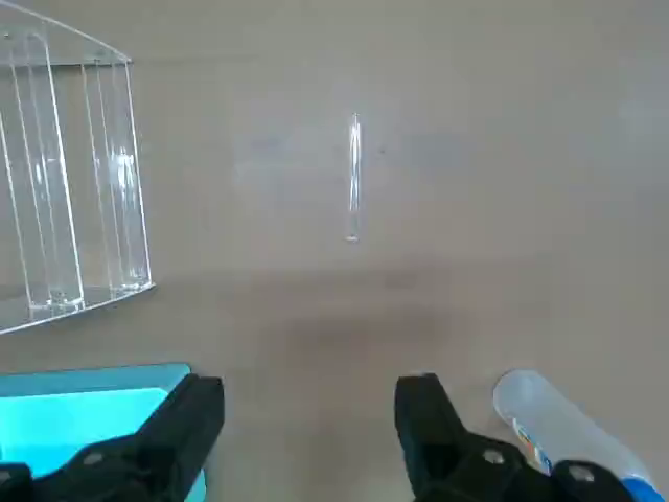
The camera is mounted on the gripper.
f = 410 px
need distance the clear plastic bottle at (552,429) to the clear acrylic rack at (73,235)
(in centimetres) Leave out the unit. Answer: 67.5
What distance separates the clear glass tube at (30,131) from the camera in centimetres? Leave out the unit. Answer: 54.8
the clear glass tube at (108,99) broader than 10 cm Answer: No
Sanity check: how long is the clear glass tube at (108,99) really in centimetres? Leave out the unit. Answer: 30.9
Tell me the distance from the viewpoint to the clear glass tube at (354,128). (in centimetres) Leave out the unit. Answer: 55.9
